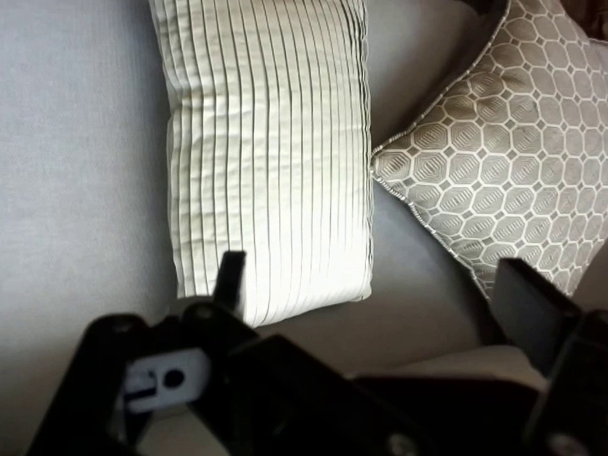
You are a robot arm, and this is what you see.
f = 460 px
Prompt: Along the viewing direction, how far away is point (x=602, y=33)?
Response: 117.3 centimeters

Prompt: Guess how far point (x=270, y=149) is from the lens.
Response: 48.4 centimeters

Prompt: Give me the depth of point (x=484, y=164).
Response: 64.1 centimeters

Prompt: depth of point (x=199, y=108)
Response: 47.7 centimeters

